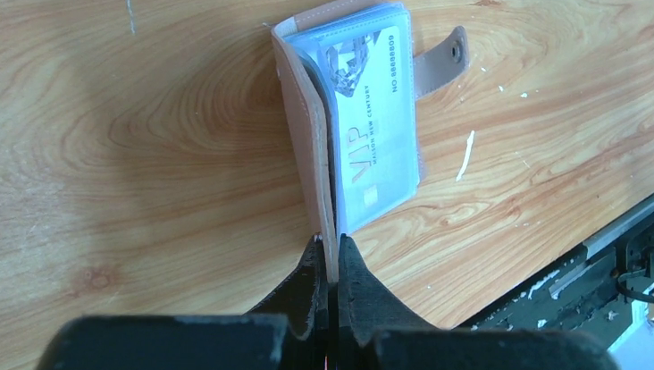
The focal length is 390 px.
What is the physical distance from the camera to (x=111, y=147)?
5.78 inches

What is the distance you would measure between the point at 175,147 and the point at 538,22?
0.26 m

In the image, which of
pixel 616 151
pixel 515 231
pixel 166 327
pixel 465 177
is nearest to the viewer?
pixel 166 327

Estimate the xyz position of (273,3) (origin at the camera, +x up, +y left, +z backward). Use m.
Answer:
(0.080, 0.023, -0.174)

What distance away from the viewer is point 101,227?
147 millimetres

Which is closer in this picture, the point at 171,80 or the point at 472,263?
the point at 171,80

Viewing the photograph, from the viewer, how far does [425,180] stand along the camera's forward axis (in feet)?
0.75

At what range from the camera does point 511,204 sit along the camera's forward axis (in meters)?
0.27

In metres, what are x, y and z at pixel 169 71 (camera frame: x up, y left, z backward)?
(0.045, 0.062, -0.155)

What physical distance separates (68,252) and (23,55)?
0.226ft

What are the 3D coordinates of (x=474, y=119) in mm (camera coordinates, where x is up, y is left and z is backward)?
(42, -94, -245)

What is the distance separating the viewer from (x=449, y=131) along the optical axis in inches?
9.24

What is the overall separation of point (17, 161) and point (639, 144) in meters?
0.47

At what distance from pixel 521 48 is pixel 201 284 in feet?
0.82

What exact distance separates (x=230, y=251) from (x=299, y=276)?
0.266ft

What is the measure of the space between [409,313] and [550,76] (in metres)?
0.27

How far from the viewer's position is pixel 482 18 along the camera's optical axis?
24.1 cm

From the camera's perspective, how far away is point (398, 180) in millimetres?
195

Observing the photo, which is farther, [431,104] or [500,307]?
[500,307]

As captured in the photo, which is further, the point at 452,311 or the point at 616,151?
the point at 616,151

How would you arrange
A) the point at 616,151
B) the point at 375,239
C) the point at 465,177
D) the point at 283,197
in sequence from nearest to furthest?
the point at 283,197
the point at 375,239
the point at 465,177
the point at 616,151

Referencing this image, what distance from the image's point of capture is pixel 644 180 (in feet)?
1.25

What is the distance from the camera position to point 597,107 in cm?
32.1
